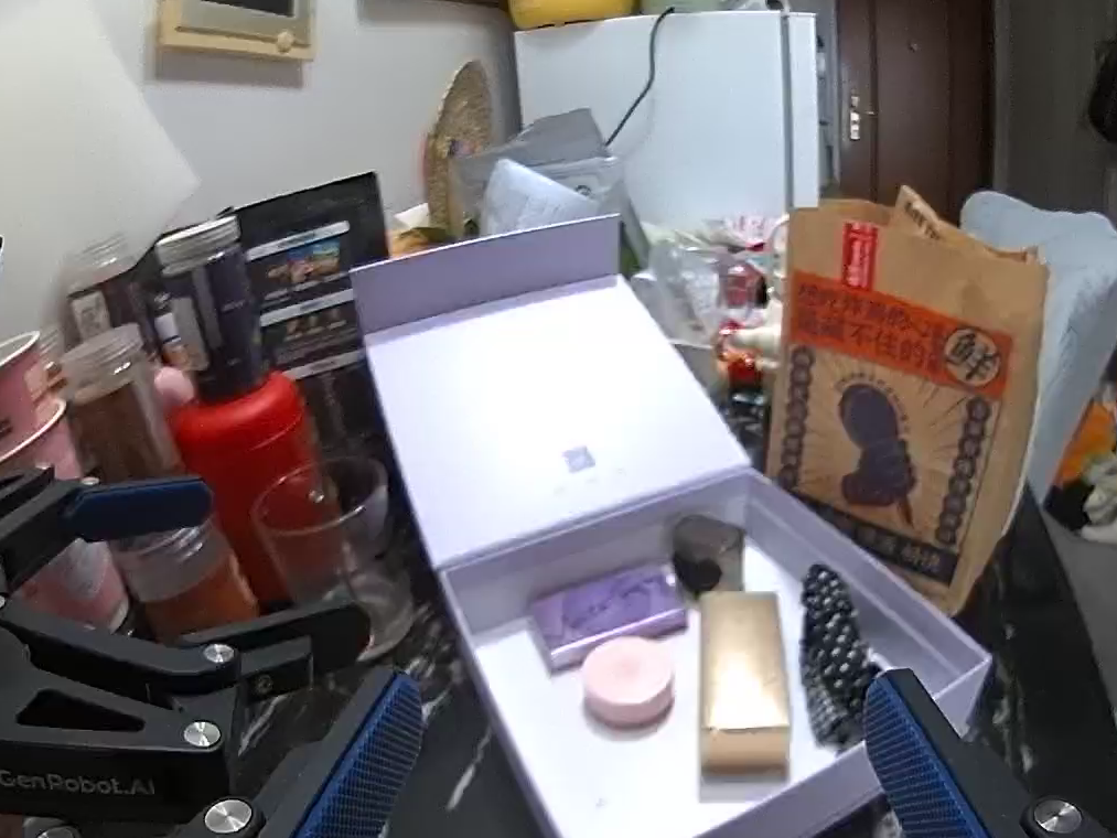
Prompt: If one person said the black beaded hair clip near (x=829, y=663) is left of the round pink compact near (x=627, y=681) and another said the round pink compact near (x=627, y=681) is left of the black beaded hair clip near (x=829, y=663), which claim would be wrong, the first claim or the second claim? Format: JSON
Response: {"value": "the first claim"}

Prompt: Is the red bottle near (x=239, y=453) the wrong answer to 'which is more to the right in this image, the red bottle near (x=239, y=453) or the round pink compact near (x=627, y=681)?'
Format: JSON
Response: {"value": "yes"}

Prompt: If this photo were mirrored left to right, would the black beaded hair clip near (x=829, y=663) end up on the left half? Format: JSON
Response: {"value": "yes"}

